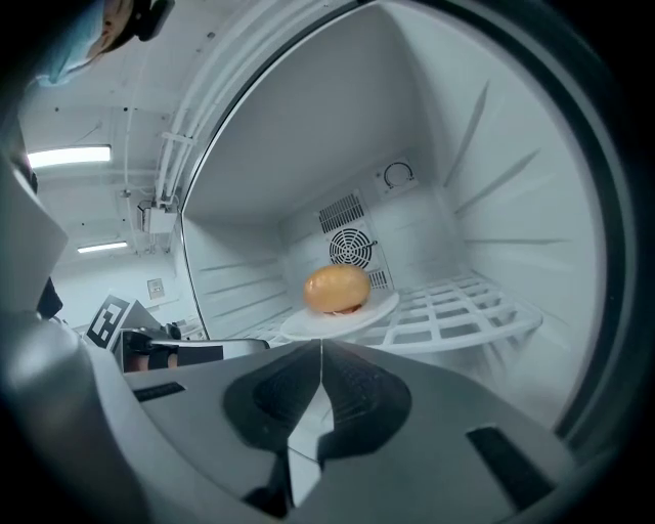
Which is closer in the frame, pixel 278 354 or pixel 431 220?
pixel 278 354

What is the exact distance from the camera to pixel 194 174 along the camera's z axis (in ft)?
0.505

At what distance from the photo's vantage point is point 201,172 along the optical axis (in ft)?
0.490

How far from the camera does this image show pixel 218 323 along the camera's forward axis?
0.219 m

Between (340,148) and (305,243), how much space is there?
196mm

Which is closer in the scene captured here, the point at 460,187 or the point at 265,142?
the point at 460,187

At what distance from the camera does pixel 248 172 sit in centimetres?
18.4

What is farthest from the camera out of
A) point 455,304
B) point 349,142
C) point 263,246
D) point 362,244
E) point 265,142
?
point 263,246

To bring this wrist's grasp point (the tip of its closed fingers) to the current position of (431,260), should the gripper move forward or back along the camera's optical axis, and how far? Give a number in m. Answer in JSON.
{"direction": "forward", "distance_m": 0.105}

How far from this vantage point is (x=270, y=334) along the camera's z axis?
21.1 cm

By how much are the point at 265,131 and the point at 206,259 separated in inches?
8.57

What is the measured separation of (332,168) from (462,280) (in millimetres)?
253

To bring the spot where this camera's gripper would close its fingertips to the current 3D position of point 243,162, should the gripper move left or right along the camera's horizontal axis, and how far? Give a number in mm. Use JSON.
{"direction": "left", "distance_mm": 95}

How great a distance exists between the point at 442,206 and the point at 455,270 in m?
0.098

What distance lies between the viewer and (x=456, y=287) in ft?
0.500

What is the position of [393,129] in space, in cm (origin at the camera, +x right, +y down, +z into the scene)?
(9.3, -17.9, 15.9)

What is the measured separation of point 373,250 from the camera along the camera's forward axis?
25.8cm

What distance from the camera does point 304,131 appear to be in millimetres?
146

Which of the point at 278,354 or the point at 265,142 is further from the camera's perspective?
the point at 265,142

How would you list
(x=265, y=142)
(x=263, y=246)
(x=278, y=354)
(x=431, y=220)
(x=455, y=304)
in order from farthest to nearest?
(x=263, y=246) → (x=431, y=220) → (x=265, y=142) → (x=455, y=304) → (x=278, y=354)

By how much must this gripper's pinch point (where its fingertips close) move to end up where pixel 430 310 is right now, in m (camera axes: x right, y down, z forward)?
(0.109, -0.007, 0.021)

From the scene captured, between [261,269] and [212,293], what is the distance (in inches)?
4.43

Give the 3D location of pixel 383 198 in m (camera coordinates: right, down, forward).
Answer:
(0.099, -0.107, 0.236)

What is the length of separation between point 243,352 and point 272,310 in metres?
0.213

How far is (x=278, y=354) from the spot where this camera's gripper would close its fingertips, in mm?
31

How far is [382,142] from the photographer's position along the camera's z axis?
7.30 inches

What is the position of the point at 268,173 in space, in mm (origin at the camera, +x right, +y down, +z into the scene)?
(-80, -130, 201)
